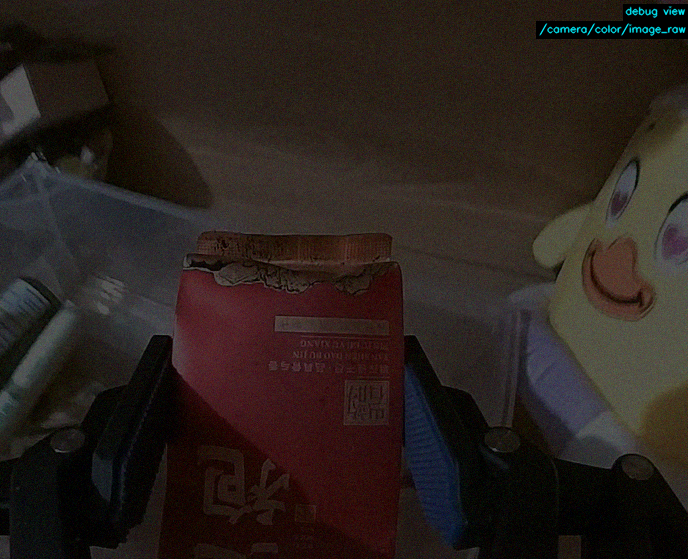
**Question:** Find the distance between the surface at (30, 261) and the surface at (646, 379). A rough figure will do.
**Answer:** Approximately 12 inches.

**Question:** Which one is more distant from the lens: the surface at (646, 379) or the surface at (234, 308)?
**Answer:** The surface at (646, 379) lies farther out.

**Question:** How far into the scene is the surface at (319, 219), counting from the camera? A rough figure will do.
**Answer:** It's roughly 12 inches from the lens.

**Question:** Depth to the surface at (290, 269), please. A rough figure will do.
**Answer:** 5 inches, roughly.

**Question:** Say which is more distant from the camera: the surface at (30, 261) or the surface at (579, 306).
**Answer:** The surface at (30, 261) is deeper.

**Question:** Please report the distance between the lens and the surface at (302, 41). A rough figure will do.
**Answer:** The camera is 9 inches from the surface at (302, 41).

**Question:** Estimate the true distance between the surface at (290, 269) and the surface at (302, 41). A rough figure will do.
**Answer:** I'd say 7 inches.

